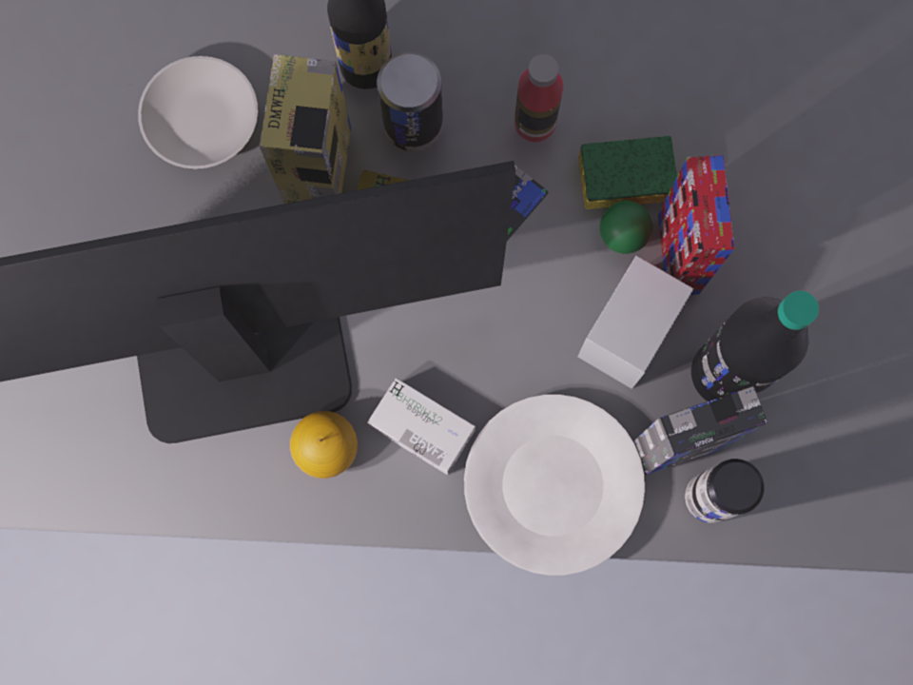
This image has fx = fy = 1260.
camera range to the bottle at pixel (538, 99): 4.2 ft
greater camera distance (the box at pixel (699, 430), the sponge at pixel (627, 171)): the sponge
the spot at pixel (416, 609) depth: 7.1 ft
lens-to-spot at pixel (759, 438) distance: 4.4 ft
depth at the spot at pixel (721, 640): 7.0 ft
the box at pixel (699, 430) distance from the sponge at pixel (627, 171): 1.1 ft
